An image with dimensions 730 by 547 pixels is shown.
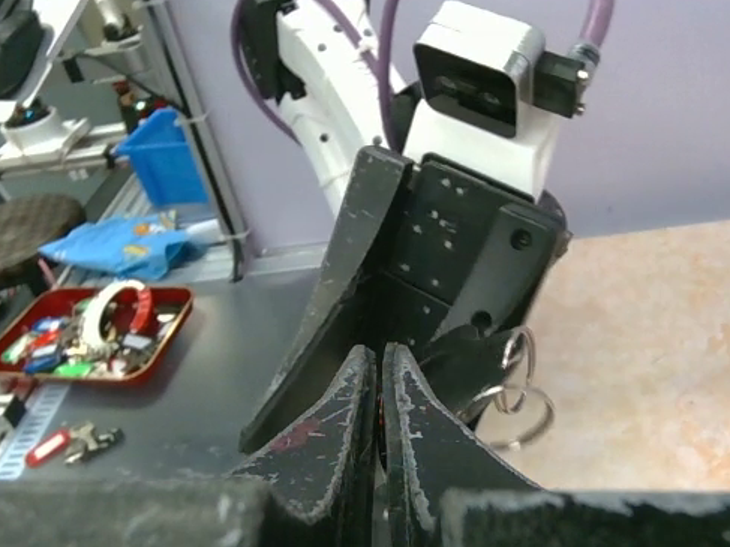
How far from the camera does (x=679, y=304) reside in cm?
69.0

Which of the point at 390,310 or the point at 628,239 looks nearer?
the point at 390,310

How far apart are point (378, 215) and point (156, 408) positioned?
561 mm

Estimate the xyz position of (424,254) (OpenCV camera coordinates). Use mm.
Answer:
(24, -8, 258)

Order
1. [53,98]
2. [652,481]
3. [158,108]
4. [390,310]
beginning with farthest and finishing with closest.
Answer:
1. [53,98]
2. [158,108]
3. [652,481]
4. [390,310]

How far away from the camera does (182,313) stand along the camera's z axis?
814 millimetres

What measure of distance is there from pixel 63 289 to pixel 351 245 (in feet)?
2.561

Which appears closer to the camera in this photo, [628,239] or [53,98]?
[628,239]

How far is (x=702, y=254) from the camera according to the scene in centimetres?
74.7

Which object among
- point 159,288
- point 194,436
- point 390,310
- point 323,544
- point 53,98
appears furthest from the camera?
point 53,98

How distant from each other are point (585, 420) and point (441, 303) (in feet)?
1.326

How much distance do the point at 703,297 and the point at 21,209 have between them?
145.8 centimetres

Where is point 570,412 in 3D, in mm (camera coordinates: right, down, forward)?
(197, 133, 610)

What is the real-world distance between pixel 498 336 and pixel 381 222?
61 mm

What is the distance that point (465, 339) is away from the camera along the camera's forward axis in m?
0.231

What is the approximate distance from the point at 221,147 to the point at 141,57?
0.455 ft

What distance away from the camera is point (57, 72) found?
77.7cm

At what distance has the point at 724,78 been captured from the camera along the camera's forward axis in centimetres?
73.7

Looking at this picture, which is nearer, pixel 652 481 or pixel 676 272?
pixel 652 481

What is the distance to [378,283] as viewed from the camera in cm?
26.7

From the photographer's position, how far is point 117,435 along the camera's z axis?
0.705 m

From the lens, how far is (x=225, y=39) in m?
0.752

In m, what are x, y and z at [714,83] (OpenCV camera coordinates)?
(0.415, -0.226, 0.742)
